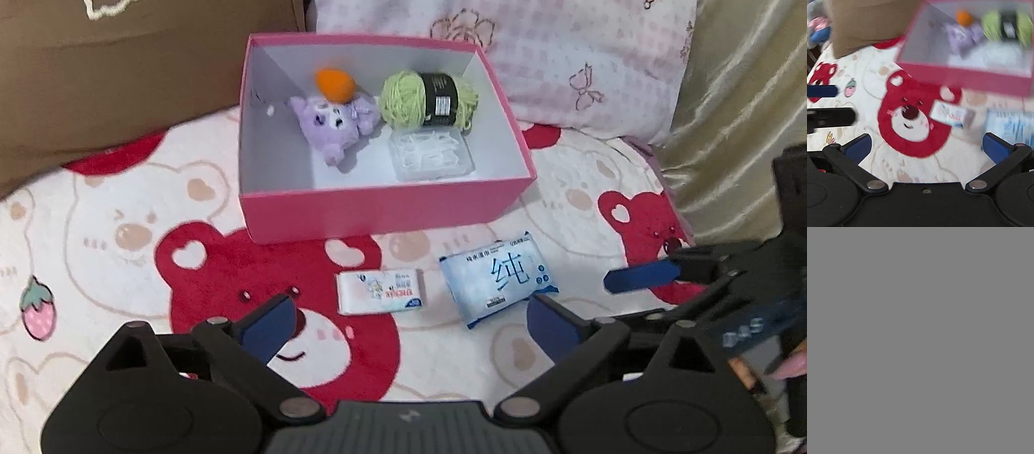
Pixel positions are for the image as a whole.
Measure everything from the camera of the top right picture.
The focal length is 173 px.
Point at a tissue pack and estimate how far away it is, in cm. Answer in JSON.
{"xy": [952, 114], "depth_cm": 36.5}
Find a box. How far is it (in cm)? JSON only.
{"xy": [965, 76], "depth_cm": 32.1}
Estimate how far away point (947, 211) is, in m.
0.05
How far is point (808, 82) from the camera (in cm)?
78.3
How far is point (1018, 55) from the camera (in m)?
0.34
